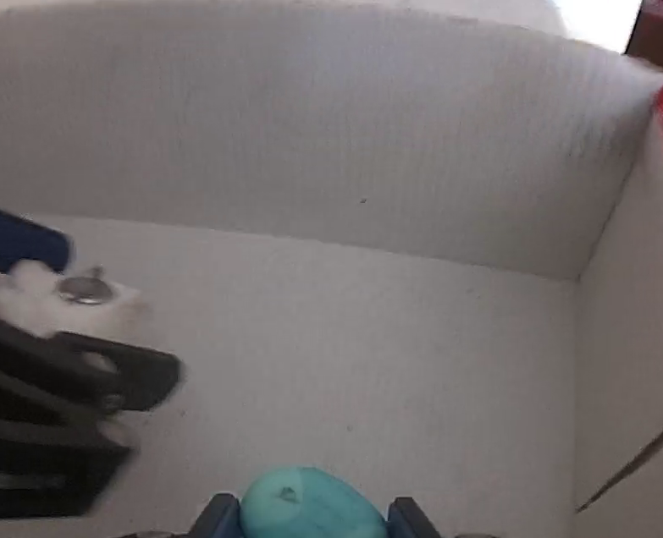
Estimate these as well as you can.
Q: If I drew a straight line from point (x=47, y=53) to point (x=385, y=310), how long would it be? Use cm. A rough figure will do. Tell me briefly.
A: Between point (x=47, y=53) and point (x=385, y=310), the distance is 16cm.
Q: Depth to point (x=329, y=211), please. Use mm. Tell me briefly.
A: Point (x=329, y=211) appears at a camera distance of 252mm.
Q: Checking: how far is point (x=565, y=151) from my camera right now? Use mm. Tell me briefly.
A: The distance between the lens and point (x=565, y=151) is 205mm.
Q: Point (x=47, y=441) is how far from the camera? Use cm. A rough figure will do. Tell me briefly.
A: The estimated depth of point (x=47, y=441) from the camera is 9cm.
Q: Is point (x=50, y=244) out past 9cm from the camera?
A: yes
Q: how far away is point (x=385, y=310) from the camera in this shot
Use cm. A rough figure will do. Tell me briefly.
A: Point (x=385, y=310) sits 25cm from the camera.
